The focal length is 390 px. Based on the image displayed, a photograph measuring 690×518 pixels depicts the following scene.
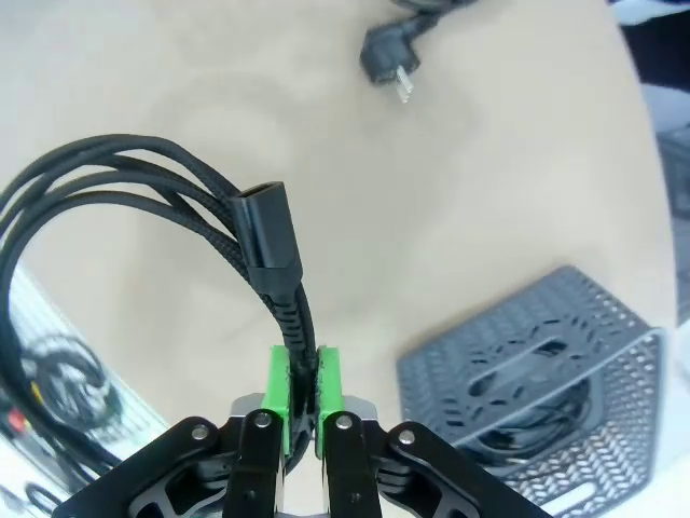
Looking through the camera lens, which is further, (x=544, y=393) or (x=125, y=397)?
(x=125, y=397)

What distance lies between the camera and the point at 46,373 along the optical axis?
0.546 metres

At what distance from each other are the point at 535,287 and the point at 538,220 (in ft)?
0.204

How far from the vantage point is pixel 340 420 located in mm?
102

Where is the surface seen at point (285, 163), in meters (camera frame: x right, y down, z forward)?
(-0.044, -0.077, 0.280)

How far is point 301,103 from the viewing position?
261 millimetres

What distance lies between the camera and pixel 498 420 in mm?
231

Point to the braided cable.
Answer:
[271, 232]

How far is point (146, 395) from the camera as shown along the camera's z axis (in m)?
0.381

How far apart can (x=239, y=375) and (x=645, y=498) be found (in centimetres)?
94.3

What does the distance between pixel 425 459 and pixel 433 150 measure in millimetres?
237

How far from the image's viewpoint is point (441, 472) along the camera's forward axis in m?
0.085

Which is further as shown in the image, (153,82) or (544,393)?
(153,82)

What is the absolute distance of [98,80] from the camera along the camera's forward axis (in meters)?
0.241

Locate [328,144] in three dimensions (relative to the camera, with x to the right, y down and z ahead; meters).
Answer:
(-0.012, -0.090, 0.275)

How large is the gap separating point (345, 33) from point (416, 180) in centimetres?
12.1

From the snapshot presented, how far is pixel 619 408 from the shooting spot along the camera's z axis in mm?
358

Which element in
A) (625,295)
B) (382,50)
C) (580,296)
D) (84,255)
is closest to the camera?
(382,50)
